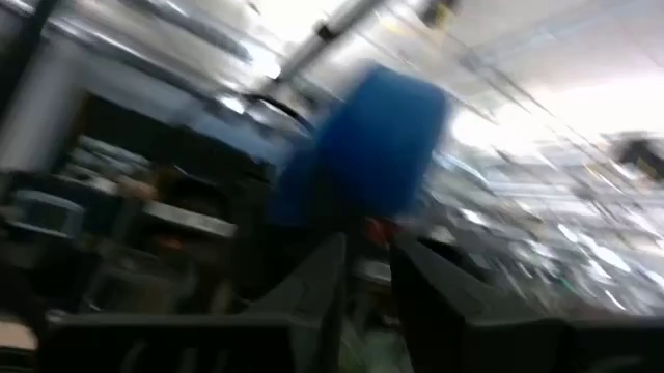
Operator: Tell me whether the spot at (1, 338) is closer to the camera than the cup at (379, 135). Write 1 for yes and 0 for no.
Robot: 0
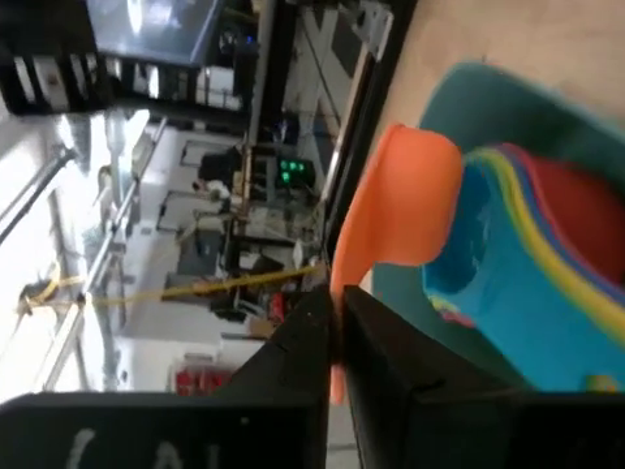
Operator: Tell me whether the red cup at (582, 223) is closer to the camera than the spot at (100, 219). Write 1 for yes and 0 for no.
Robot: 1
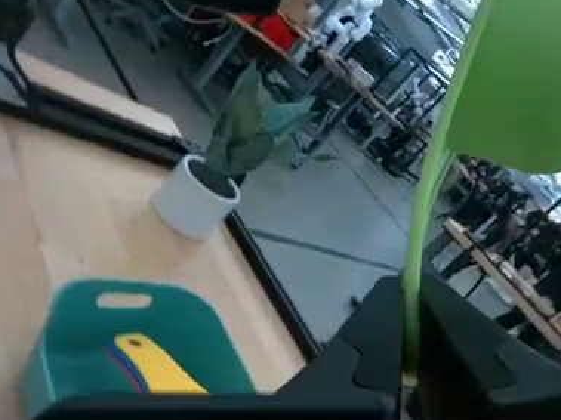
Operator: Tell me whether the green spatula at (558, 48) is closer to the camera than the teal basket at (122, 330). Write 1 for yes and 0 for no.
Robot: 1
